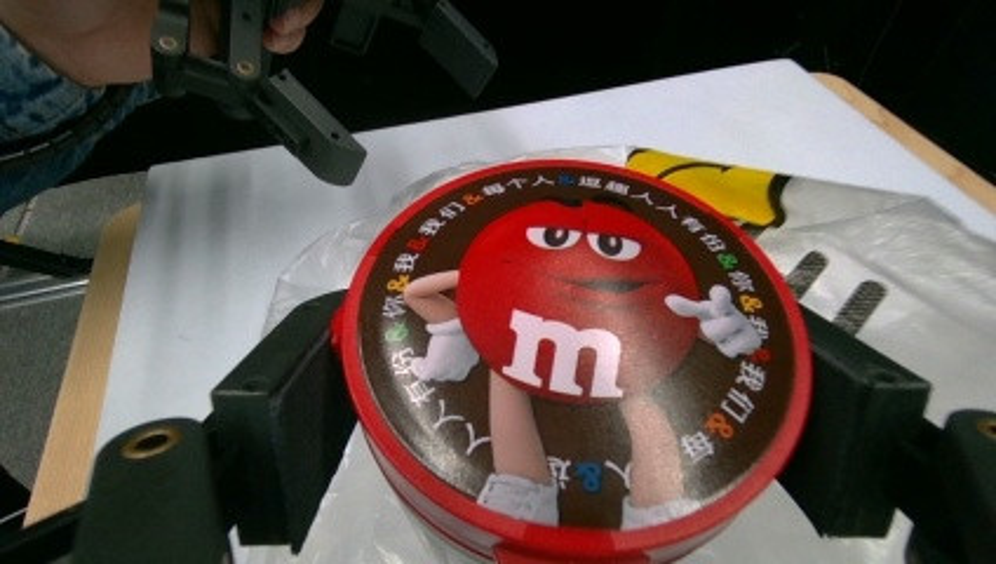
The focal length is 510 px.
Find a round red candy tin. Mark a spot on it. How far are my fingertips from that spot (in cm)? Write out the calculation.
Where the fingertips would meet: at (537, 311), depth ~ 11.2 cm
Round red candy tin: at (571, 346), depth ~ 7.2 cm
Ahead = object depth - fingertip depth = 7.2 - 11.2 = -4.0 cm
Right of the fingertips ~ 0.2 cm
Down from the fingertips ~ 0.3 cm
Straight-line distance = sqrt(ahead**2 + right**2 + down**2) = sqrt((-4.0)**2 + 0.2**2 + 0.3**2) = 4.0 cm
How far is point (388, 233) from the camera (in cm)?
8.5
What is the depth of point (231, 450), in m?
0.063
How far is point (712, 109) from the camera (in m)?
0.381
